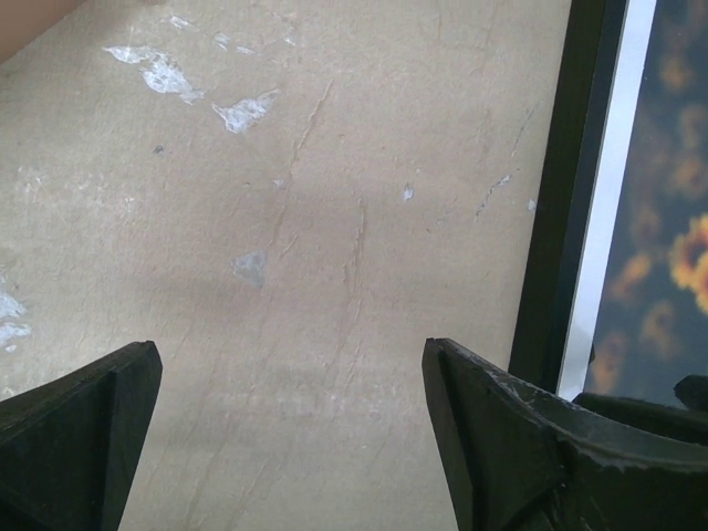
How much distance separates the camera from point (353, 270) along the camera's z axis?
0.235m

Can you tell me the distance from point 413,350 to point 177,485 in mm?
133

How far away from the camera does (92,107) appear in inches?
7.60

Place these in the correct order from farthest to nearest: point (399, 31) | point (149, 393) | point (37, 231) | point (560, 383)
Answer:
point (560, 383), point (399, 31), point (37, 231), point (149, 393)

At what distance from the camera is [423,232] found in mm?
244

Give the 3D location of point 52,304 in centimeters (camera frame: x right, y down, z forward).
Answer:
(-13.1, 1.7, 19.5)

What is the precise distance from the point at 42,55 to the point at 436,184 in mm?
185

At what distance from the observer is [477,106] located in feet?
0.806

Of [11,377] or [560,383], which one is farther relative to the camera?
[560,383]

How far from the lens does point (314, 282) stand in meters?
0.229

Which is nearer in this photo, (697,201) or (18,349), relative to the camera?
(18,349)

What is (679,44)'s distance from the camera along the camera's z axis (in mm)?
270

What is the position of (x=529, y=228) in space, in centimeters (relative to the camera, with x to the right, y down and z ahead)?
(9.3, -2.0, 26.2)

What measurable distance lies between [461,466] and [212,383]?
0.137m

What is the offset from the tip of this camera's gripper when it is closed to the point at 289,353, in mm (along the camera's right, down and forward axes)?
(-12, 16, 82)

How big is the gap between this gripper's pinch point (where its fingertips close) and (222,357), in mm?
86

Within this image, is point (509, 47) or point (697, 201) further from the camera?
point (697, 201)

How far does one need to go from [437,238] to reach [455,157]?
0.136 feet

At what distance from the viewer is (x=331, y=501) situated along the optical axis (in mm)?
244

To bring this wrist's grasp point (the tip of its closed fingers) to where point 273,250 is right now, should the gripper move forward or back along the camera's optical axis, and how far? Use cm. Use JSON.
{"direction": "forward", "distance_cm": 7.5}

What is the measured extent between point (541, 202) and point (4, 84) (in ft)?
0.845

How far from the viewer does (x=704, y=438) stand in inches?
6.13

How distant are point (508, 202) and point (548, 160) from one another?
31 mm

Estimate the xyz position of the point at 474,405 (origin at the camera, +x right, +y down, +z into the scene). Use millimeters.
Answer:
(28, 32, 112)

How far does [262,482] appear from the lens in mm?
232

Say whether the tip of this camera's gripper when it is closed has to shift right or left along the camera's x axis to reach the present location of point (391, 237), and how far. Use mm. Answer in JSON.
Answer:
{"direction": "right", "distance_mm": 37}

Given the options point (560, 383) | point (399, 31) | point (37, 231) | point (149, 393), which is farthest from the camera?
point (560, 383)
